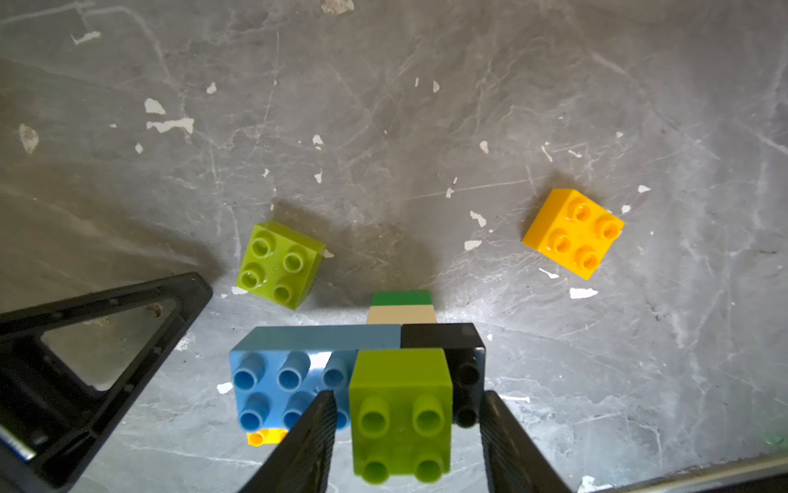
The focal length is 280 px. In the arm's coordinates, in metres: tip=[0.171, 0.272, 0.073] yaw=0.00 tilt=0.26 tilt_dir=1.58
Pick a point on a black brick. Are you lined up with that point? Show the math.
Black brick: at (444, 335)
Where the gripper would land: (405, 404)
Offset right in the image ≈ 0.015 m
Offset up in the image ≈ 0.015 m
Image right, in the arm's axes = (cos(yaw), sin(yaw)) = (cos(0.00), sin(0.00)) = (1.000, 0.000)
Image up, in the arm's axes = (-sin(yaw), cos(yaw)) = (0.000, 1.000)
Move = offset right × image right + offset up × image up = 0.015 × (1.000, 0.000) + 0.015 × (0.000, 1.000) = (0.015, 0.015) m
Target = tip + move = (0.171, 0.272) + (0.015, 0.015) = (0.186, 0.287) m
Length of the move = √(0.015² + 0.015²) = 0.021 m
Lined up (within 0.02 m)? 0.021 ≥ 0.02, so no
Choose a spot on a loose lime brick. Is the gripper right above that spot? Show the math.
Loose lime brick: at (280, 263)
Where the gripper would land: (405, 404)
Offset right in the image ≈ -0.063 m
Offset up in the image ≈ 0.033 m
Image right, in the arm's axes = (cos(yaw), sin(yaw)) = (cos(0.00), sin(0.00)) = (1.000, 0.000)
Image up, in the arm's axes = (-sin(yaw), cos(yaw)) = (0.000, 1.000)
Move = offset right × image right + offset up × image up = -0.063 × (1.000, 0.000) + 0.033 × (0.000, 1.000) = (-0.063, 0.033) m
Target = tip + move = (0.171, 0.272) + (-0.063, 0.033) = (0.108, 0.305) m
Length of the move = √((-0.063)² + 0.033²) = 0.071 m
Lined up (within 0.02 m)? 0.071 ≥ 0.02, so no
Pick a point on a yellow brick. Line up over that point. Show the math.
Yellow brick: at (573, 233)
Where the gripper would land: (405, 404)
Offset right in the image ≈ 0.082 m
Offset up in the image ≈ 0.049 m
Image right, in the arm's axes = (cos(yaw), sin(yaw)) = (cos(0.00), sin(0.00)) = (1.000, 0.000)
Image up, in the arm's axes = (-sin(yaw), cos(yaw)) = (0.000, 1.000)
Move = offset right × image right + offset up × image up = 0.082 × (1.000, 0.000) + 0.049 × (0.000, 1.000) = (0.082, 0.049) m
Target = tip + move = (0.171, 0.272) + (0.082, 0.049) = (0.253, 0.321) m
Length of the move = √(0.082² + 0.049²) = 0.096 m
Lined up before moving (within 0.02 m)? 0.096 ≥ 0.02, so no
